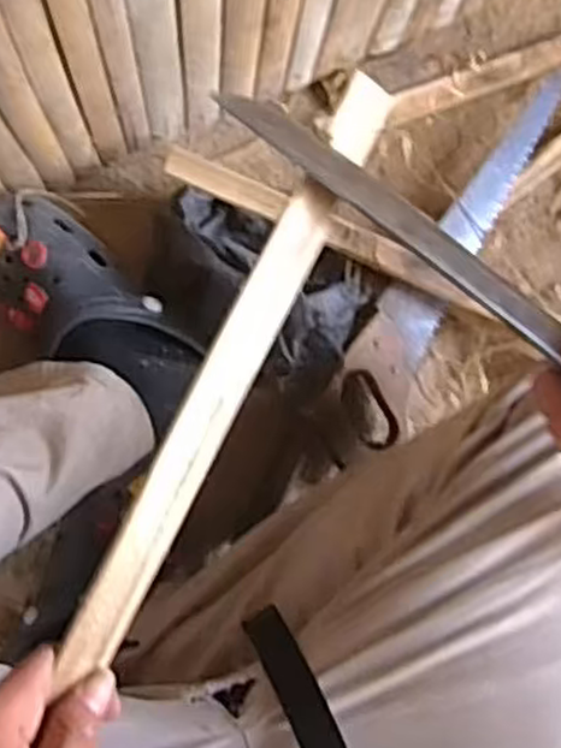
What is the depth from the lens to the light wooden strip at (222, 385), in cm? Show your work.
Opposite edges: (374, 79), (55, 699)
Real size across the line of sight ≈ 33.9 cm
Apparent size = √((374 − 55)² + (699 − 79)²) = 697 px
Focal length ≈ 900 px
Distance from the camera = focal length × real size / apparent size = 900 × 33.9 / 697 = 43.8 cm
